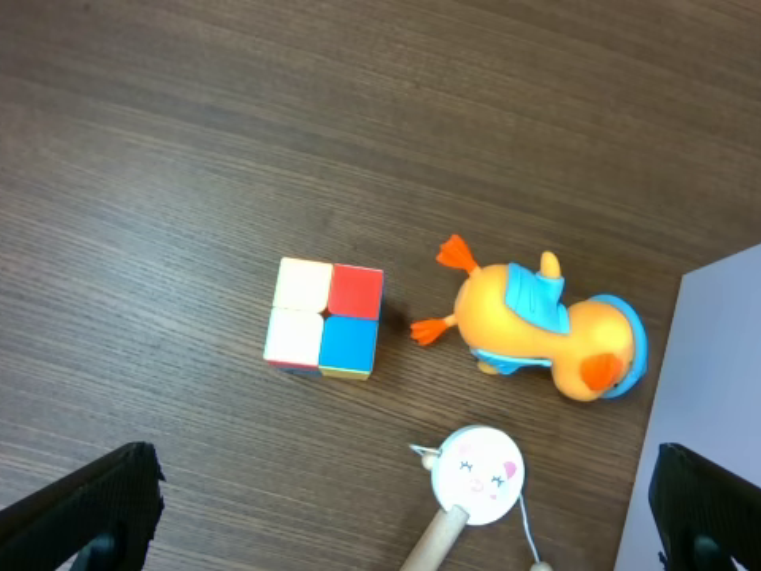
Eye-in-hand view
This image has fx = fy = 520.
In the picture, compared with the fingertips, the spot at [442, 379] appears higher.
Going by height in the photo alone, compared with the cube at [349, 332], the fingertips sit lower.
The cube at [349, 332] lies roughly 0.145 meters from the fingertips.
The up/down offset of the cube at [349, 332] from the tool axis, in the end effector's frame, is 0.051 meters down.
